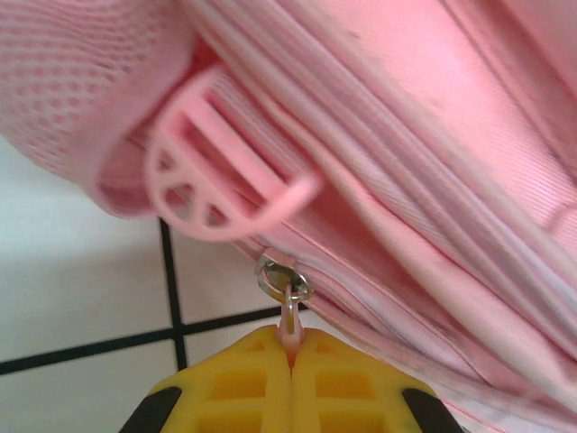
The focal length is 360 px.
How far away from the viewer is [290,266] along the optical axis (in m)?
0.08

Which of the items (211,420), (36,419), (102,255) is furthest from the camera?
(102,255)

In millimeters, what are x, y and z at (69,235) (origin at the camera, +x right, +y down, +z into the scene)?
(-76, 6, 123)

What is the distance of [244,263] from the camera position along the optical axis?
137mm

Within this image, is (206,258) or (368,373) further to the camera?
(206,258)

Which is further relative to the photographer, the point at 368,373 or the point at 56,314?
the point at 56,314

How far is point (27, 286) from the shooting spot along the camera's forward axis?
11.4cm

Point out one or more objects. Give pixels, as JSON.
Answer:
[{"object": "round pink plastic charm", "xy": [212, 180]}]

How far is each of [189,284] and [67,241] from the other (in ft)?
0.15

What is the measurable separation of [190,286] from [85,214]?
0.05 m

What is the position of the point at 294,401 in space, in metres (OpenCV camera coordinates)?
(0.001, 0.031, 0.060)

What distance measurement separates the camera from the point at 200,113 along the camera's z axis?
6.6cm

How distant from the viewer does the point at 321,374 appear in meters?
0.07

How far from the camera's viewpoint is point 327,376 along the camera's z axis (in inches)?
2.76

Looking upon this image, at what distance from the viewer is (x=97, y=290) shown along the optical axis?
11.9cm

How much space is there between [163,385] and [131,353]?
58mm

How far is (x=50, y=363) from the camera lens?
0.11 meters

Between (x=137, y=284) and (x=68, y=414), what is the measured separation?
42mm
